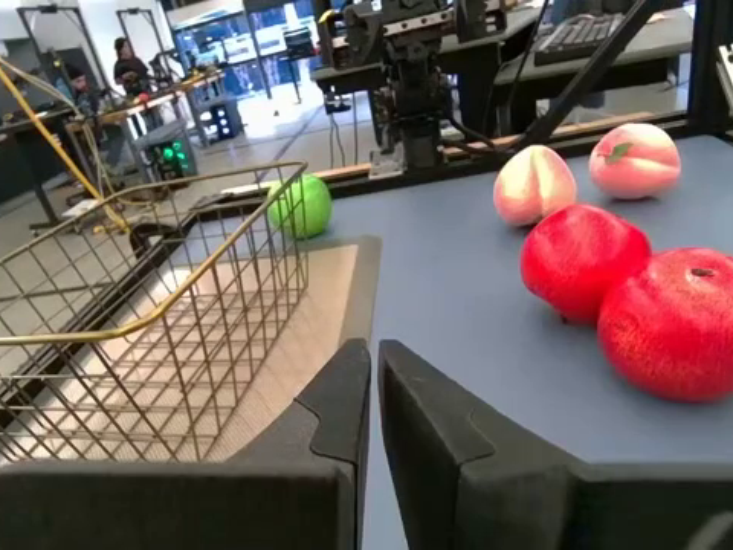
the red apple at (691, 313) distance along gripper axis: 121 mm
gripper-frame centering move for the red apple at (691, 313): Right 166 mm and down 41 mm
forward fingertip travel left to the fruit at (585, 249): 210 mm
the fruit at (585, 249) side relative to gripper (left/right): Right
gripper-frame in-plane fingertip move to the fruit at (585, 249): Right 157 mm and down 35 mm
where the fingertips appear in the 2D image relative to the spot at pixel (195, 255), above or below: Below
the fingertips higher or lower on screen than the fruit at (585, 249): Lower
